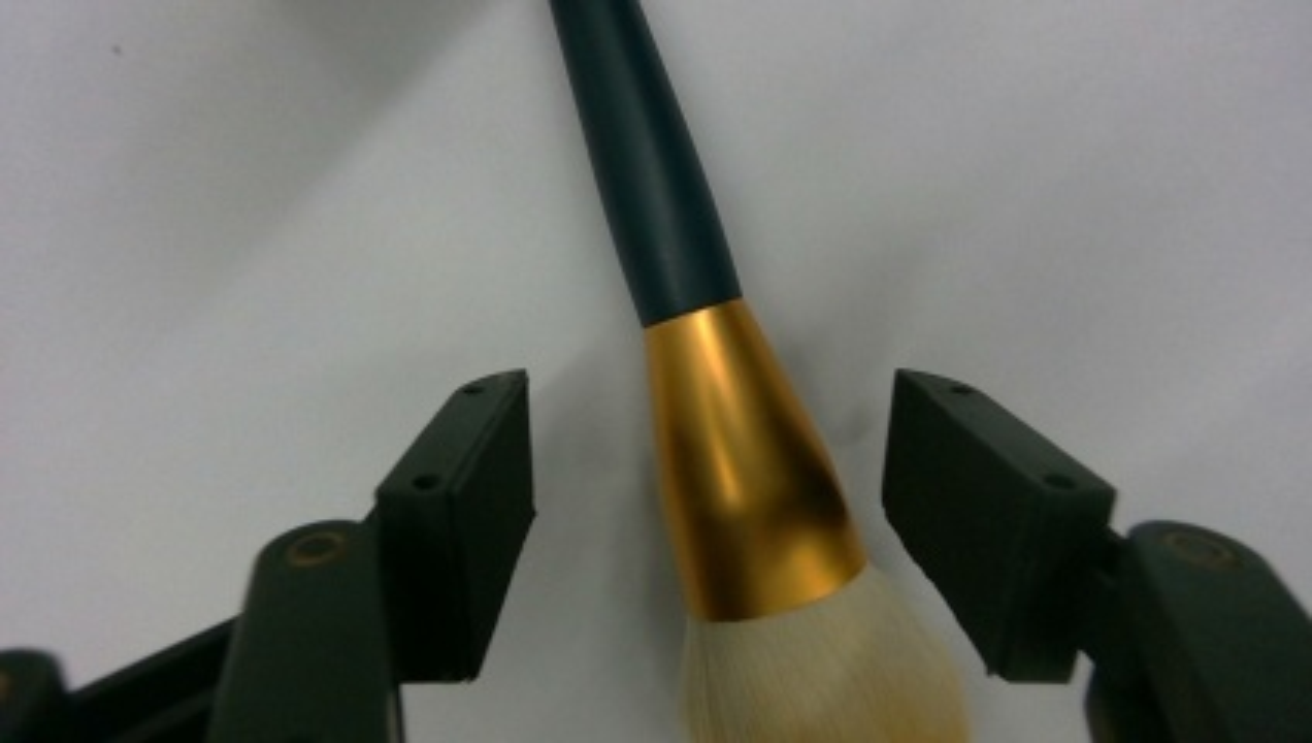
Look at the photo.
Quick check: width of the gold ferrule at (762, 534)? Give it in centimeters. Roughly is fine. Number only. 2
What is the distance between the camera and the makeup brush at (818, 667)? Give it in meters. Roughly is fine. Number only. 0.08
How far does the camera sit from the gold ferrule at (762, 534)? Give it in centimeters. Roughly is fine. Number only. 9
